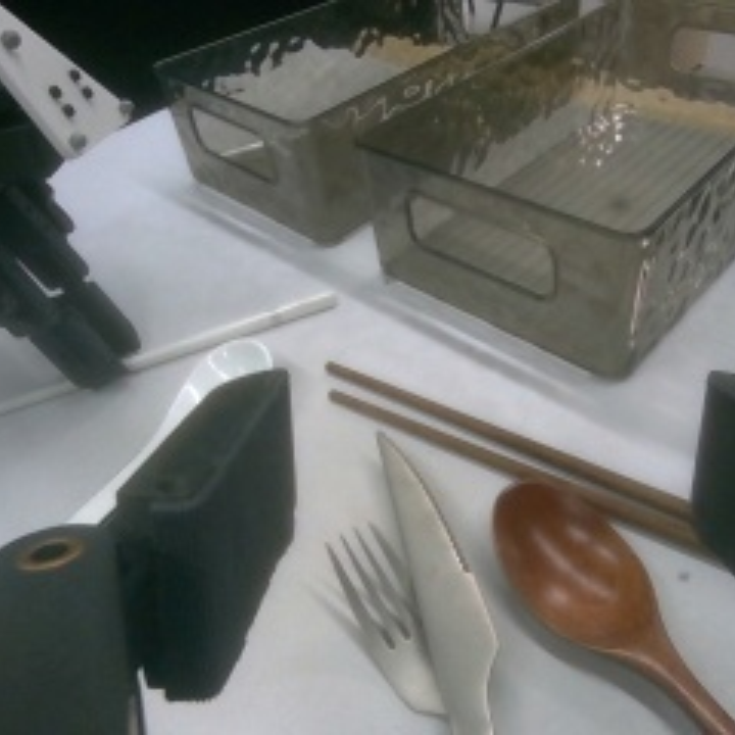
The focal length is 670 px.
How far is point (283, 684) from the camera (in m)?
0.212
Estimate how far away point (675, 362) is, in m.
0.298
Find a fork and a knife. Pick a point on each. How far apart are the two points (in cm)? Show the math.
Fork: pixel (387, 614), depth ~ 22.5 cm
Knife: pixel (460, 635), depth ~ 20.4 cm
Difference in the image plane ~ 2.4 cm
Depth difference = 22.5 - 20.4 = 2.1 cm
Distance = sqrt(difference in the image plane**2 + depth difference**2) = sqrt(2.4**2 + 2.1**2) = 3.2 cm
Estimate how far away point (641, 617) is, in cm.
20.3
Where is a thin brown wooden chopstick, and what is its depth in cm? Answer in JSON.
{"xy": [522, 445], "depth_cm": 27.0}
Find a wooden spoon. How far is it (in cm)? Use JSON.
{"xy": [577, 574], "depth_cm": 21.0}
